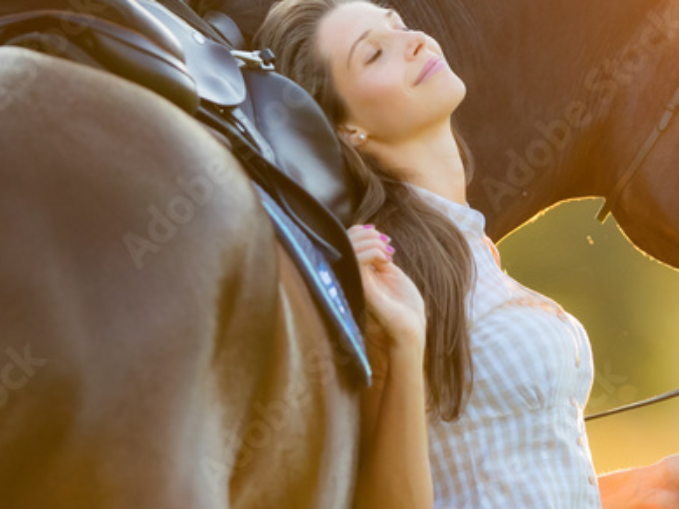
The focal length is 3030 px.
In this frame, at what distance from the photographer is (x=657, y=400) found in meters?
7.39

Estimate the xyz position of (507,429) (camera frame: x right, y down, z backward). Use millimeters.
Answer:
(320, 335, -5786)

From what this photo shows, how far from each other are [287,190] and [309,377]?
1.38ft

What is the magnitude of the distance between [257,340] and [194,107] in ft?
1.87

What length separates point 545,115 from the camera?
24.0 feet

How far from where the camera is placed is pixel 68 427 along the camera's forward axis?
3625 millimetres

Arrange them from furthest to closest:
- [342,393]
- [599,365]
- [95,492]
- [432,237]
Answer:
[599,365]
[432,237]
[342,393]
[95,492]

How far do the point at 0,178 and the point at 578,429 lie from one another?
8.15ft

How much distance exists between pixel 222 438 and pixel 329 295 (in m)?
0.76

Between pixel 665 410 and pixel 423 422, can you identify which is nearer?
pixel 423 422

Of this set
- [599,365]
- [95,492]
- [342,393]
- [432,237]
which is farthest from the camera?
[599,365]

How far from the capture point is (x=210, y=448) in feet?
13.1

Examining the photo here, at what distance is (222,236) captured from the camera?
13.5 ft

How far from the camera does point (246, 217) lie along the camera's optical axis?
4245 millimetres

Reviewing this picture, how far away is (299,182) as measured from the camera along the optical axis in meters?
5.07

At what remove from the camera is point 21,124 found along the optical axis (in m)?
3.77

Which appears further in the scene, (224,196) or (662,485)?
(662,485)

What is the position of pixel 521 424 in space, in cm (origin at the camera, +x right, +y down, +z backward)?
(35, 33, -579)

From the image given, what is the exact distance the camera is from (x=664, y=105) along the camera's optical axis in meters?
7.39

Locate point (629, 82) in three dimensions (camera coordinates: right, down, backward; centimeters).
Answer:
(72, -42, -745)

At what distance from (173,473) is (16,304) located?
1.09 ft

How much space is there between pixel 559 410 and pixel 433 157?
782 millimetres

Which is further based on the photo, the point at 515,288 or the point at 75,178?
the point at 515,288
